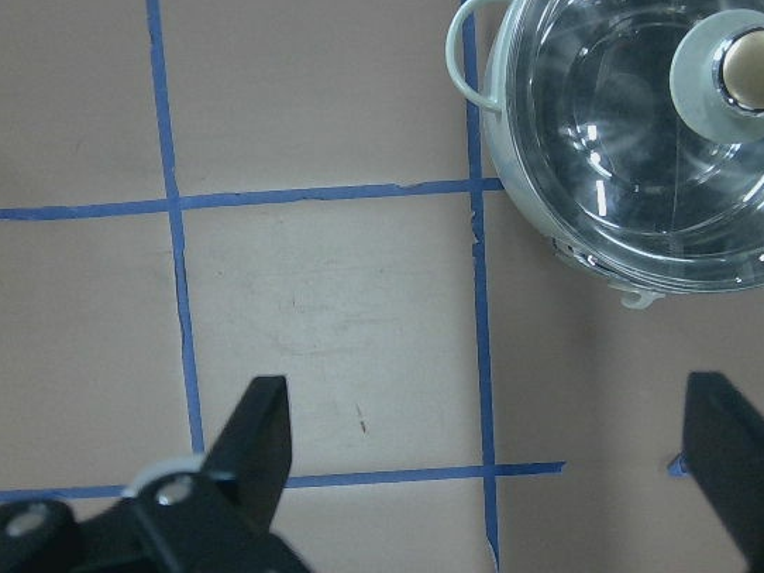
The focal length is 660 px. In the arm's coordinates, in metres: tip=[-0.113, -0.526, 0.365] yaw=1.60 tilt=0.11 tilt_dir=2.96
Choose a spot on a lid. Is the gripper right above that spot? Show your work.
Lid: at (691, 96)
Going straight down, the gripper lands at: (453, 237)
Error right in the picture ≈ 0.121 m
Error up in the picture ≈ 0.090 m
Picture right, in the arm's axes = (cos(yaw), sin(yaw)) = (cos(1.60), sin(1.60)) = (-0.029, 1.000)
Picture up, in the arm's axes = (-sin(yaw), cos(yaw)) = (-1.000, -0.029)
Move = error right × picture right + error up × picture up = 0.121 × (-0.029, 1.000) + 0.090 × (-1.000, -0.029) = (-0.094, 0.118) m
New position = tip + move = (-0.113, -0.526) + (-0.094, 0.118) = (-0.207, -0.408) m
Length of the move = √((-0.094)² + 0.118²) = 0.151 m
Lined up (within 0.02 m)? 0.151 ≥ 0.02, so no
